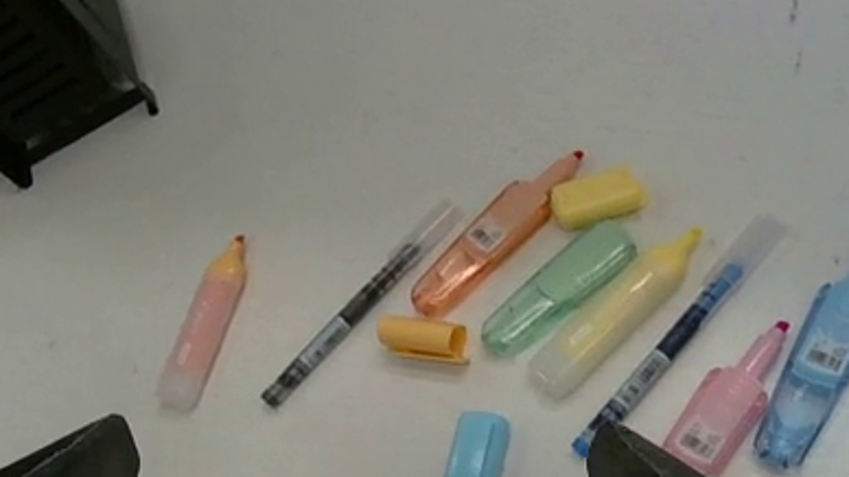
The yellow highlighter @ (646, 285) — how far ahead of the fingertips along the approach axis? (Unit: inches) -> 7.4
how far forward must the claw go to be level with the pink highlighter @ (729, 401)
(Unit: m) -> 0.128
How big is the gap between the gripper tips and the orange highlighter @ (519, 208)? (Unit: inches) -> 11.8
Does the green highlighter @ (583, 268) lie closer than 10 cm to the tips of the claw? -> Nope.
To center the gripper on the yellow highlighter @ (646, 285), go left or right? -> right
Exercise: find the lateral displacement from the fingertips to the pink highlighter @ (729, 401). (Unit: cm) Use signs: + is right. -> 14.5
